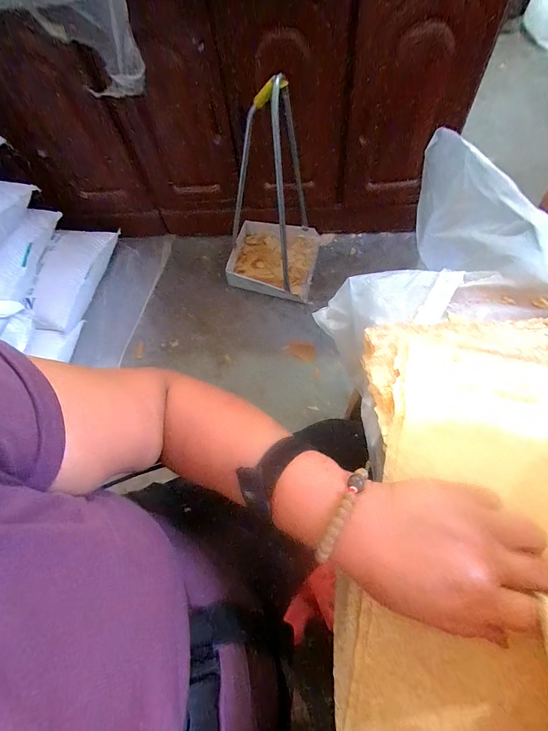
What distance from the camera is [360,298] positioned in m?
0.428

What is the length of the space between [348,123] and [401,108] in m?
0.137

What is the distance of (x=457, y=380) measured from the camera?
1.097 feet

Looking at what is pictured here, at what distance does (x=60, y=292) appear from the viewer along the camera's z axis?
1046mm

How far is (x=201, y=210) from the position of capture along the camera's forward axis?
3.459ft

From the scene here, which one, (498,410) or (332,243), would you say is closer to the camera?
(498,410)

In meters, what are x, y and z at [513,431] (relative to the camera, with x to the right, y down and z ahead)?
(0.227, 0.063, 0.300)

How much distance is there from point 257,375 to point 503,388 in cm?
68.7

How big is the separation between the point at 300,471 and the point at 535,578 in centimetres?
16.3

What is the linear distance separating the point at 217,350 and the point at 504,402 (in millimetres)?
812

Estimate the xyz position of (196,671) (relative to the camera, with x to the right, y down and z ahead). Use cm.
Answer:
(-5.7, 22.7, 23.4)

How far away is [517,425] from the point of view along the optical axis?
0.302 metres

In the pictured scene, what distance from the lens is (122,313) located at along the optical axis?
1108 mm

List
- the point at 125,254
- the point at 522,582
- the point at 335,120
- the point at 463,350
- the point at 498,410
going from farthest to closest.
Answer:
the point at 125,254 > the point at 335,120 > the point at 463,350 > the point at 498,410 > the point at 522,582

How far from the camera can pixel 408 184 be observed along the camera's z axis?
1.017 metres

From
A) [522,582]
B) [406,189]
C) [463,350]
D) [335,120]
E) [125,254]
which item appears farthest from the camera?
[125,254]

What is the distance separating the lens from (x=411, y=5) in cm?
60.0

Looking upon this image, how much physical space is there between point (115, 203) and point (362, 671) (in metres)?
1.302

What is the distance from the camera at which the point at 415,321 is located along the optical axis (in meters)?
0.395

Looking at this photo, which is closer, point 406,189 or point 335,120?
point 335,120

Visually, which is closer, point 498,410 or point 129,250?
point 498,410

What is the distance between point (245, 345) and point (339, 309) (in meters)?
0.577

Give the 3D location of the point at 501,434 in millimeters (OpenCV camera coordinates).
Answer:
(216, 66, 300)
